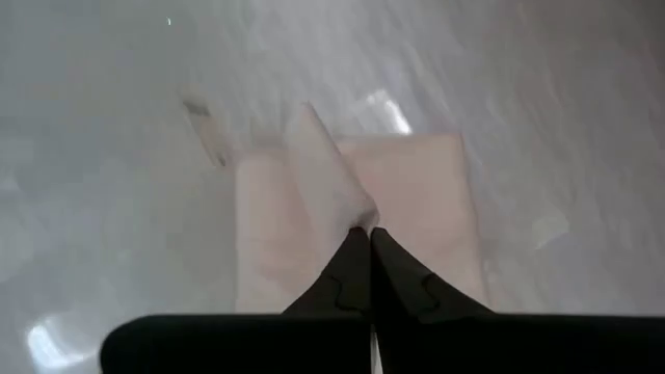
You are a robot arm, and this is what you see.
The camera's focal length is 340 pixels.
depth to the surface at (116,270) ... 20 centimetres
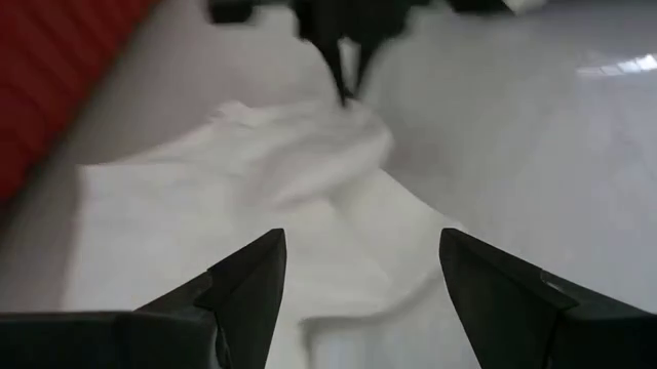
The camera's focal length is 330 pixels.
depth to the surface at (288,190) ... 26 centimetres
